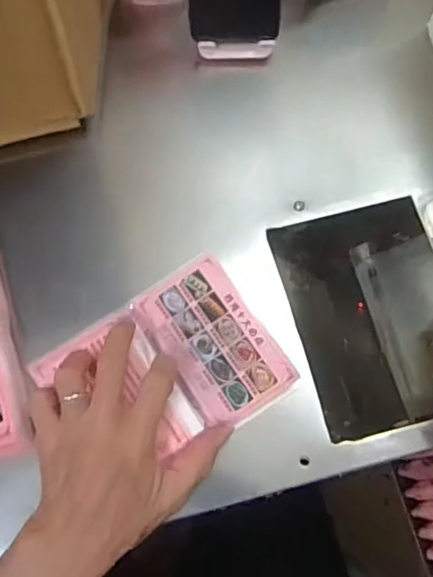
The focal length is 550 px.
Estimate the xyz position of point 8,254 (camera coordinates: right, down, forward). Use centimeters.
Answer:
(-19.3, -3.1, 50.8)

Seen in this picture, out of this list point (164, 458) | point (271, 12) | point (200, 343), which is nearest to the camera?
point (164, 458)

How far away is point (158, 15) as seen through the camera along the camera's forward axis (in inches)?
20.24

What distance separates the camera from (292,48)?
50.0cm

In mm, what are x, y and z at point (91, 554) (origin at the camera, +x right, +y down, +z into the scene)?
(-76, 162, 330)

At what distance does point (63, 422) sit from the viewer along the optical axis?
35.1 cm

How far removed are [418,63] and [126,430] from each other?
0.399 metres

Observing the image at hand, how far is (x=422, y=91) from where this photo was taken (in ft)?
1.573

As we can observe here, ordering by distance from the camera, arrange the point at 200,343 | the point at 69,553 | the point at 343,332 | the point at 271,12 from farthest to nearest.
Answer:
the point at 343,332
the point at 271,12
the point at 200,343
the point at 69,553

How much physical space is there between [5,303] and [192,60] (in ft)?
0.917

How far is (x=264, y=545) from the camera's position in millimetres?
543

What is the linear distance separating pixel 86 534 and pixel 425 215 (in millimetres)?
346

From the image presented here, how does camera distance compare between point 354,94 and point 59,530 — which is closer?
point 59,530

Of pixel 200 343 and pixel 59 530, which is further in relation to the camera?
pixel 200 343

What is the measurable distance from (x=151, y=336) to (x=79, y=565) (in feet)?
0.527

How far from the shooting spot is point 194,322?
0.417 meters

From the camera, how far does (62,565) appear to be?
0.326m

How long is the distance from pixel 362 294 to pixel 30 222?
34.6cm

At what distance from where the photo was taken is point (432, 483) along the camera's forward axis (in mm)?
466

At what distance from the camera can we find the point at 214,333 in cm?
41.4

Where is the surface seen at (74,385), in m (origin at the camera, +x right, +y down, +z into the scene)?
(-0.092, 0.063, 0.354)

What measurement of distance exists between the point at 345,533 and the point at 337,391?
643mm

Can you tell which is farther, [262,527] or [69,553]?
[262,527]
